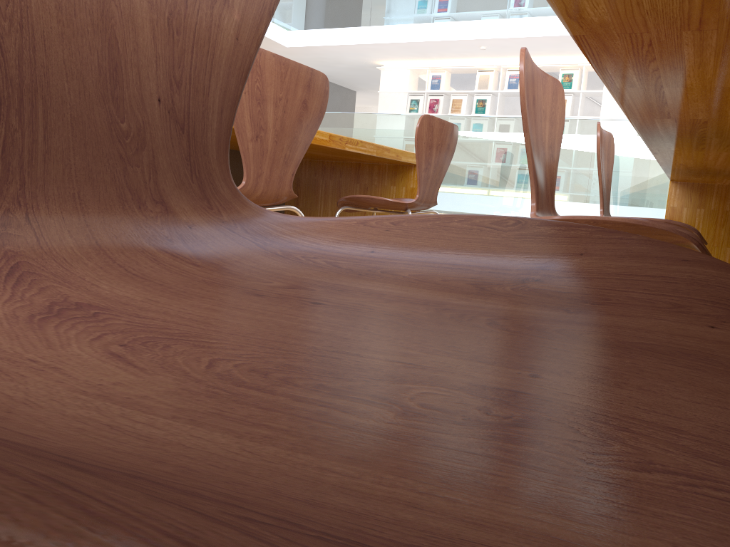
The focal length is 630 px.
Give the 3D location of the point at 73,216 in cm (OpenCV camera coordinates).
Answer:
(-12, -2, 26)

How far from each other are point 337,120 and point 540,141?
2.01 metres

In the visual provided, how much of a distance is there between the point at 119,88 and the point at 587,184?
105 inches

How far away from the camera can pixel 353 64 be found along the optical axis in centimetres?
961

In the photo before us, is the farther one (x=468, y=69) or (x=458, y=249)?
(x=468, y=69)

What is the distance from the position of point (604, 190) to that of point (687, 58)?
5.20 ft

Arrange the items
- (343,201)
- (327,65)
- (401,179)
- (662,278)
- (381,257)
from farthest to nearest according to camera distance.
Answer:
(327,65), (401,179), (343,201), (381,257), (662,278)

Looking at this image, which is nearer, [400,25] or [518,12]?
[518,12]

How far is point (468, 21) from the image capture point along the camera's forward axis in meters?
7.57

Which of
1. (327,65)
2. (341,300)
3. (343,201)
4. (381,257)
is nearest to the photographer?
(341,300)

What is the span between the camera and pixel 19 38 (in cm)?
25

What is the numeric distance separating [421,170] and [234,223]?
1.91 m

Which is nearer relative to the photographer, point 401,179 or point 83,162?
point 83,162

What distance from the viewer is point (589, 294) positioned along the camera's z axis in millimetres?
290

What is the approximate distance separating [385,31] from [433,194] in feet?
20.9

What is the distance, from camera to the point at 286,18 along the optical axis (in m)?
8.88

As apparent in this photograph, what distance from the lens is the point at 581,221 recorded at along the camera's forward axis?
3.53 ft

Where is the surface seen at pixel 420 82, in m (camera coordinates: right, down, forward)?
(0.94, -3.25, 10.74)

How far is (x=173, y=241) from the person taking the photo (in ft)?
0.98

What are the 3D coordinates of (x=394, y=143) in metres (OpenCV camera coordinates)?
(0.14, -0.63, 3.05)

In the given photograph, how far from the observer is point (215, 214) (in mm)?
338

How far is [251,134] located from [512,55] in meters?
7.67

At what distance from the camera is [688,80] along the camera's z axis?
673 millimetres
